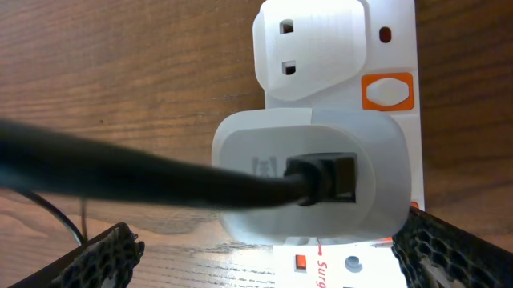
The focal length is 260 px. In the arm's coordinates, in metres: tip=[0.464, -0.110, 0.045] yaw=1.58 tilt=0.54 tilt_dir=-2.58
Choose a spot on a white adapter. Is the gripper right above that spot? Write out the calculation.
White adapter: at (262, 136)
Going straight down, the gripper lands at: (253, 237)
Offset right in the picture ≈ 0.005 m
Offset up in the picture ≈ 0.037 m
Picture right, in the arm's axes = (cos(yaw), sin(yaw)) = (cos(1.58), sin(1.58)) = (-0.009, 1.000)
Picture up, in the arm's axes = (-sin(yaw), cos(yaw)) = (-1.000, -0.009)
Move = offset right · picture right + offset up · picture up = 0.005 · (-0.009, 1.000) + 0.037 · (-1.000, -0.009) = (-0.037, 0.005) m
Goal = tip + move = (0.464, -0.110) + (-0.037, 0.005) = (0.427, -0.105) m
Distance to move = √((-0.037)² + 0.005²) = 0.037 m
Lined up (within 0.02 m)? 0.037 ≥ 0.02, so no
